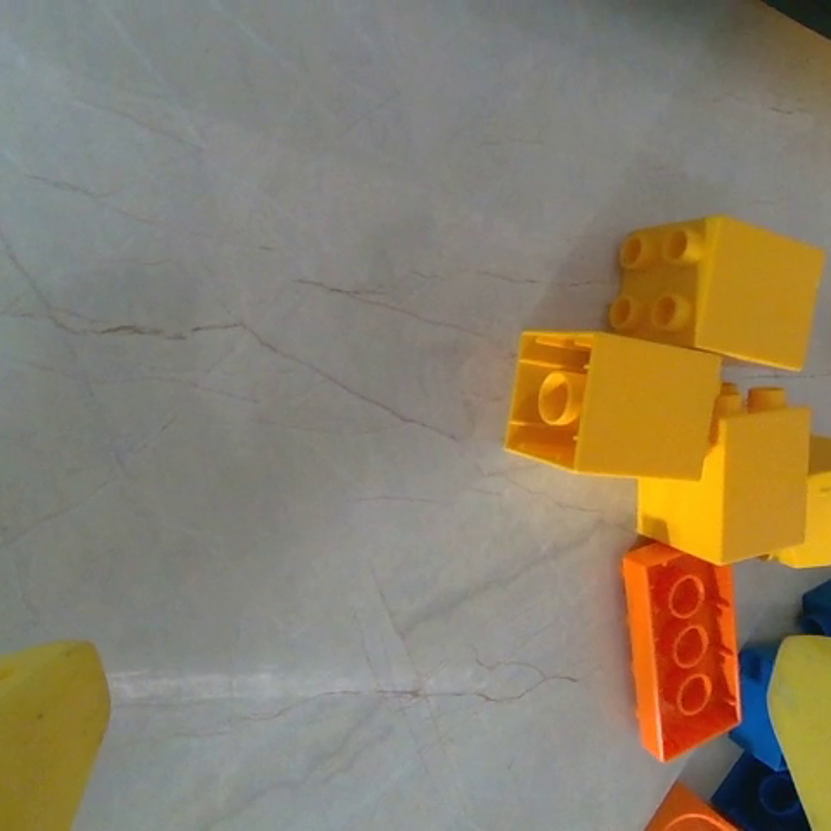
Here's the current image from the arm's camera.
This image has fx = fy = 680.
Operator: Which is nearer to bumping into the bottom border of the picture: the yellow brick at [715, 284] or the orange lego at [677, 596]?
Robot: the orange lego
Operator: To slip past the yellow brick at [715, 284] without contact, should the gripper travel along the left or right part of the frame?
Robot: left
